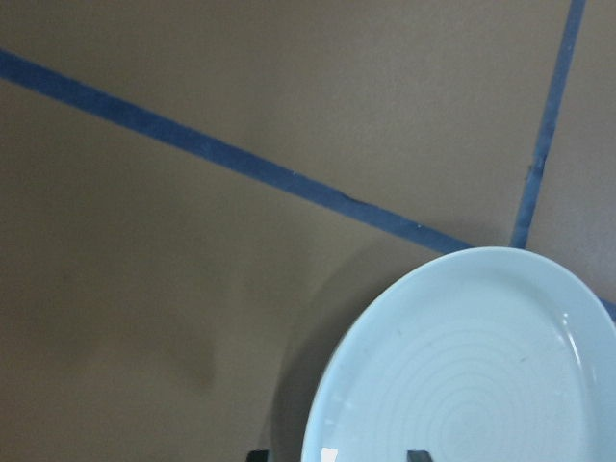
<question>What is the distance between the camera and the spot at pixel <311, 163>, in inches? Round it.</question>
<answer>8</answer>
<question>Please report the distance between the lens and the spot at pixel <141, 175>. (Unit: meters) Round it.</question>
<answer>0.18</answer>
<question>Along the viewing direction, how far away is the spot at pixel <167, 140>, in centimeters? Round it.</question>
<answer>18</answer>
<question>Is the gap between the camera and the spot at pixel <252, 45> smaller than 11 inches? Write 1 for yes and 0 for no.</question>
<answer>1</answer>
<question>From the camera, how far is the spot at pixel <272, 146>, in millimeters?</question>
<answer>194</answer>
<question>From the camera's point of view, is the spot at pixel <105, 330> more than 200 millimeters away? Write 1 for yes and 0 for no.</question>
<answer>0</answer>
